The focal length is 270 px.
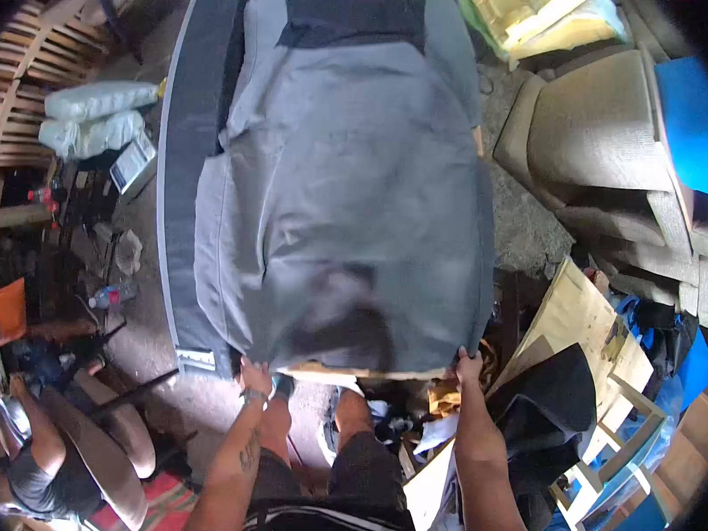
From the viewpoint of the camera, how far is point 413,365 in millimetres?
635

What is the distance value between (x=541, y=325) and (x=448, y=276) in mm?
241

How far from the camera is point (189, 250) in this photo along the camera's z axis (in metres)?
0.513

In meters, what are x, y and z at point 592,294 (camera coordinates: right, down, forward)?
(0.551, 0.058, 0.439)

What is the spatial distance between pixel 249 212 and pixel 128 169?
2.337 ft

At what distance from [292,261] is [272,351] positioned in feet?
0.763

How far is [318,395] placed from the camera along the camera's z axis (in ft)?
3.367

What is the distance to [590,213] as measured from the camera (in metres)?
0.740

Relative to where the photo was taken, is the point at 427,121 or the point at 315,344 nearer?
the point at 427,121

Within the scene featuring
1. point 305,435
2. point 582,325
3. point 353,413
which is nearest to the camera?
point 582,325

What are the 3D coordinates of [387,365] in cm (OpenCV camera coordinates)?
(8.6, 24.7, 63.9)

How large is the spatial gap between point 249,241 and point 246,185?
128mm

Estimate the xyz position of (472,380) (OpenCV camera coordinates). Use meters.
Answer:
(0.254, 0.240, 0.498)

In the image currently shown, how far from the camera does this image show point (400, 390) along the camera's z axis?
1005 millimetres

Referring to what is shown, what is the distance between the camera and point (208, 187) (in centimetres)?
48.7

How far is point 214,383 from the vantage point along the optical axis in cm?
97.6

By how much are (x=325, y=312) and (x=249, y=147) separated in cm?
41.6

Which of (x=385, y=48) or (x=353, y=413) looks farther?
(x=353, y=413)

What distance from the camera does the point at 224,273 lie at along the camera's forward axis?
518 mm

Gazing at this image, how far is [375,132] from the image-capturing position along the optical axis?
1.778 feet

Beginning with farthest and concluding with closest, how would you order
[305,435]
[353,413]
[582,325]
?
[305,435] → [353,413] → [582,325]

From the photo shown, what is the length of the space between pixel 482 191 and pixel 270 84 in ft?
1.812
